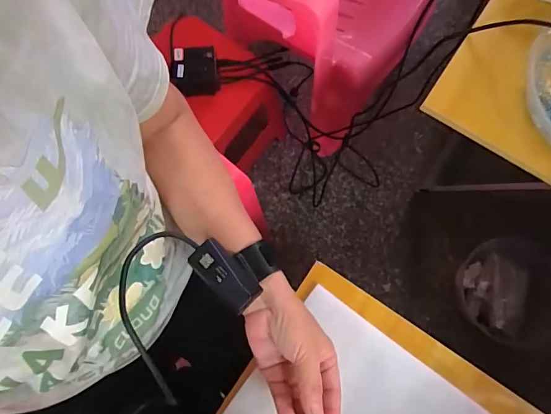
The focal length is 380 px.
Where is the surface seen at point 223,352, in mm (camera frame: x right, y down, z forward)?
(-71, 199, 526)

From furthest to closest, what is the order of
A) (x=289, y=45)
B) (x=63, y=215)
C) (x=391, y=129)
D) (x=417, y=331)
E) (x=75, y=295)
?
(x=391, y=129), (x=289, y=45), (x=417, y=331), (x=75, y=295), (x=63, y=215)

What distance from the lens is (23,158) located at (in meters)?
0.22

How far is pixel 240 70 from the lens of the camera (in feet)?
2.96

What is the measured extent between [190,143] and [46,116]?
190 millimetres

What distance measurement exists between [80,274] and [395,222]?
95.5 centimetres

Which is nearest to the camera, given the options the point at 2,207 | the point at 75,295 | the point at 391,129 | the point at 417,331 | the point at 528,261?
the point at 2,207

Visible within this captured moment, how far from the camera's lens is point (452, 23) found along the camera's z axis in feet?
5.08

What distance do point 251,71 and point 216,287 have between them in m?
0.67

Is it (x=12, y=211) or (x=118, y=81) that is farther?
(x=118, y=81)

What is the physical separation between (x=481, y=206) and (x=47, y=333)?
110.6 cm

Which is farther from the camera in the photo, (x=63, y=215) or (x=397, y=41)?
(x=397, y=41)

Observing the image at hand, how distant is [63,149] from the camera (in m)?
0.24

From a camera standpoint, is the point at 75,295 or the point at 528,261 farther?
the point at 528,261

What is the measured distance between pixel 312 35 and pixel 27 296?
627 millimetres

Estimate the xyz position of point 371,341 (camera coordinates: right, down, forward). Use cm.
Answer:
(10.9, 15.3, 43.9)

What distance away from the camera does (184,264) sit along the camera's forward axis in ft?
1.58

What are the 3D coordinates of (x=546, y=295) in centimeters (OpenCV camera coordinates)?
(67.6, 22.2, 96.0)

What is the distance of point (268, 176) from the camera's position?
1181 millimetres

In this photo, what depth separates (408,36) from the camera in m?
0.96

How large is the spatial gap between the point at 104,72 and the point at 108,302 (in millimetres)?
232

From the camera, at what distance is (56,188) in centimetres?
24.0

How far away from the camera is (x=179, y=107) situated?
413 mm
